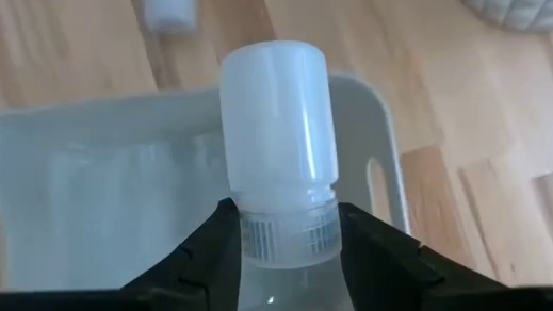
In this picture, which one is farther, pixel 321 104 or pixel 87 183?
pixel 87 183

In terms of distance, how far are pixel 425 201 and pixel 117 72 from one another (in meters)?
0.224

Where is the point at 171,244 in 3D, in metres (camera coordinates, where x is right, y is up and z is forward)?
(-0.068, -0.057, 0.217)

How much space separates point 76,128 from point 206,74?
3.73 inches

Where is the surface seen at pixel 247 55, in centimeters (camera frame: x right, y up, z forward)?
(-0.8, 2.8, 9.7)

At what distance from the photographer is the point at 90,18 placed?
0.752 feet

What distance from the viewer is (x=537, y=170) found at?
0.239 m

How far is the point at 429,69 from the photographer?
24.1cm

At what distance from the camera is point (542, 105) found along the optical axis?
243 mm

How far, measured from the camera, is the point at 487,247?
0.762 ft

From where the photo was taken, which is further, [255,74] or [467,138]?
[467,138]

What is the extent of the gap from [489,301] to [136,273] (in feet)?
0.696

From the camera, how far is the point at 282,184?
3.76 inches

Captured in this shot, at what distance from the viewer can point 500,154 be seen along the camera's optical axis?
0.783ft

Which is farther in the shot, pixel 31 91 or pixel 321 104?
pixel 31 91

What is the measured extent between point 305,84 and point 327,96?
0.010m

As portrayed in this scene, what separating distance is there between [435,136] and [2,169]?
0.255 meters

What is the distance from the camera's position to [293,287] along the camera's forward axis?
0.721ft

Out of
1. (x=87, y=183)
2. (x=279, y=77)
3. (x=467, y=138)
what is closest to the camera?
(x=279, y=77)

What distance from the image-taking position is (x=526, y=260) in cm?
23.3

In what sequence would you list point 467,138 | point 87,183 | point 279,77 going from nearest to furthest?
point 279,77 → point 87,183 → point 467,138

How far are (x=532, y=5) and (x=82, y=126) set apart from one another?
0.881ft

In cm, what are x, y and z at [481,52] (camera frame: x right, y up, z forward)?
(14.1, 7.1, 24.4)
